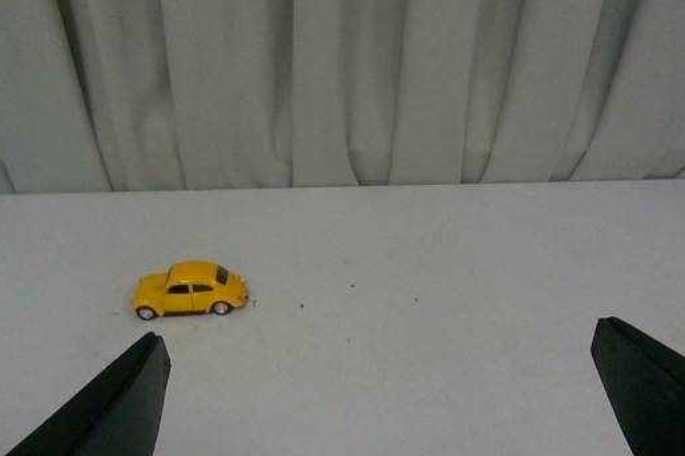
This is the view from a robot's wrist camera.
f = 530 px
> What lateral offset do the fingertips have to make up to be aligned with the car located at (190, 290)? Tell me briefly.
About 11.6 cm to the left.
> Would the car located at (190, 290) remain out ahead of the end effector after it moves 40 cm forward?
No.
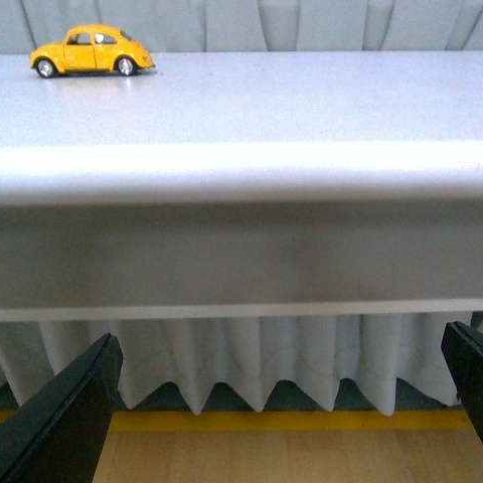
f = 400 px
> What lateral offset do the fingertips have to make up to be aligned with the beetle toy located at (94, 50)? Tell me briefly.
About 13.9 cm to the left.
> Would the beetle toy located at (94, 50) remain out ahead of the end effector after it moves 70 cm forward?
No.
